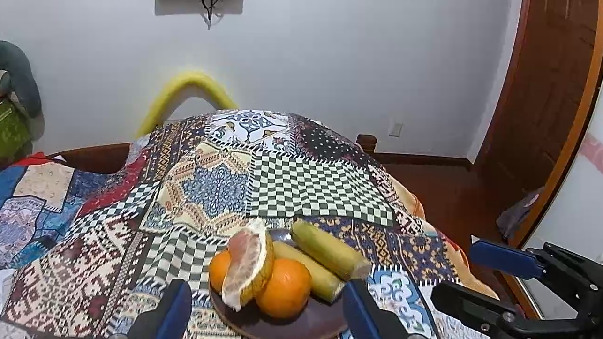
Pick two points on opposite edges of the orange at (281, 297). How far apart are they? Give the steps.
Real size ≈ 6.4 cm
Opposite edges: (272, 317), (299, 262)
Size in the image = √((299 − 272)² + (317 − 262)²) = 61 px
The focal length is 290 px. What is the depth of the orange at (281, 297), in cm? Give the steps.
Distance = focal length × real size / size in the image = 290 × 6.4 / 61 = 30.4 cm
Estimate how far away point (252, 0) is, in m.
1.087
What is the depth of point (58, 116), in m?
1.215
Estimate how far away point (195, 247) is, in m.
0.398
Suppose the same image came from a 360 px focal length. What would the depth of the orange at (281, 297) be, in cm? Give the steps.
Distance = focal length × real size / size in the image = 360 × 6.4 / 61 = 37.8 cm
